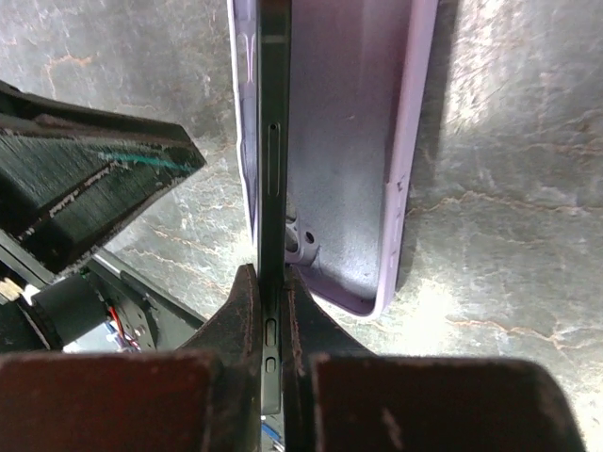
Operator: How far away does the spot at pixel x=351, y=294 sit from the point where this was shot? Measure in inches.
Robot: 7.2 in.
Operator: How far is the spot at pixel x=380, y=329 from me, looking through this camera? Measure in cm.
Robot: 18.8 cm.
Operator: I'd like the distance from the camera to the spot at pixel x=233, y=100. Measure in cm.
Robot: 18.3 cm.
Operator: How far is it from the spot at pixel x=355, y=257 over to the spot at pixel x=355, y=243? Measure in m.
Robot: 0.007 m.
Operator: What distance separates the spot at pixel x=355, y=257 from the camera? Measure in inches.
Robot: 6.9 in.
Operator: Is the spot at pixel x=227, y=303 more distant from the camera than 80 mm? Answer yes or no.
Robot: Yes.
